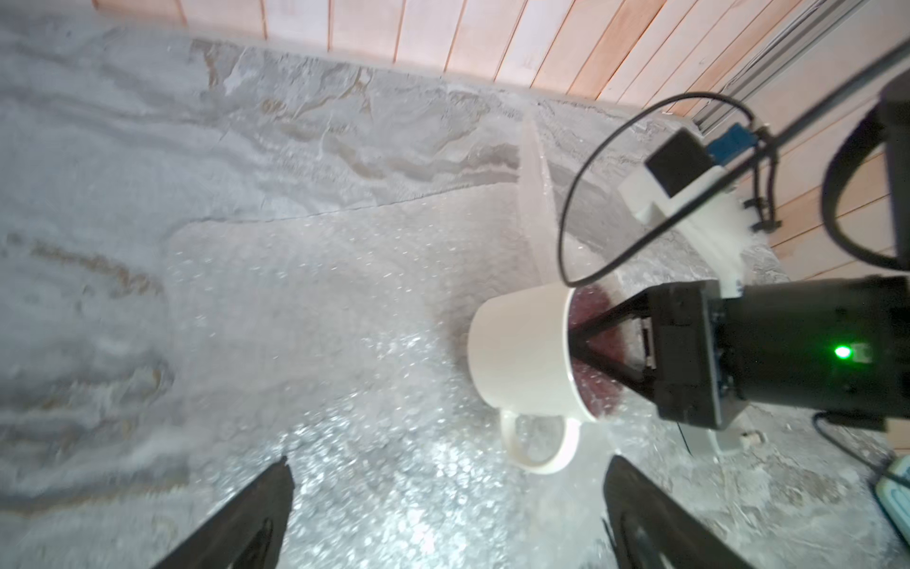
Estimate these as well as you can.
**What forward distance along the gripper's axis separates the fingertips from the white mug? Give it in metres.**
0.092 metres

**Is the gripper pointing at the white mug tightly enough, meaning within 0.037 metres?**
No

